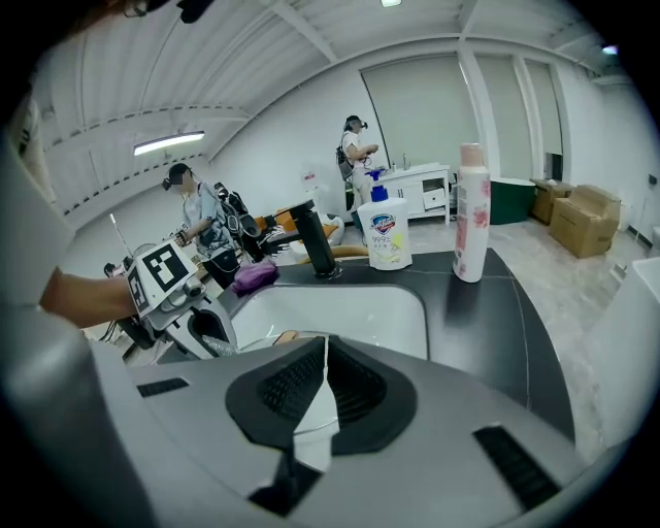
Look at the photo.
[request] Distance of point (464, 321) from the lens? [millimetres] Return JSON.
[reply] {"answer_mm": 174}
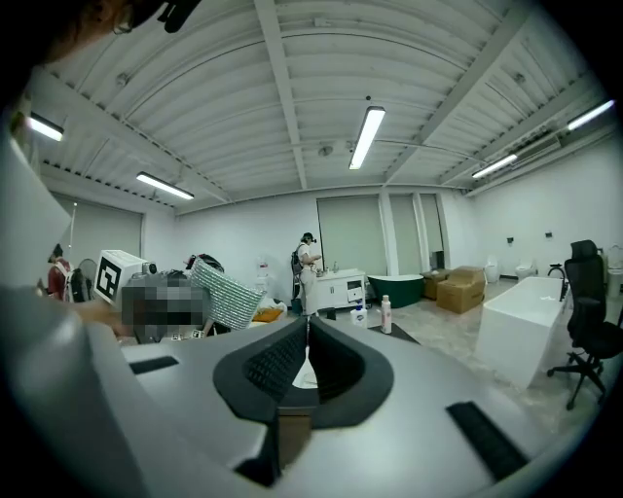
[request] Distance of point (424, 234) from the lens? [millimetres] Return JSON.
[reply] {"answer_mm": 3190}
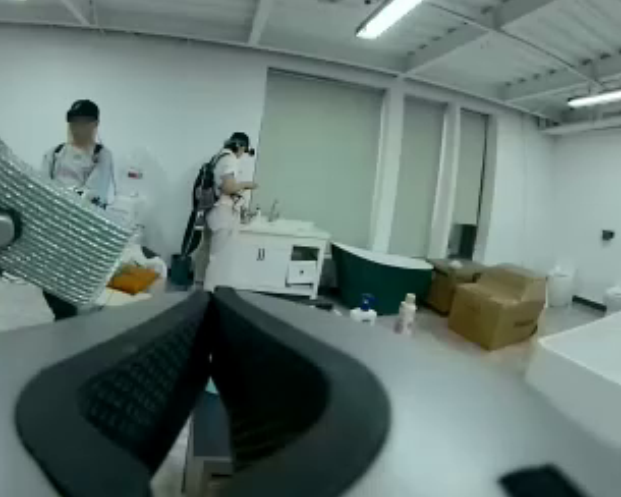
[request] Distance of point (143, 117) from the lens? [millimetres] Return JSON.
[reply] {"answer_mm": 2751}
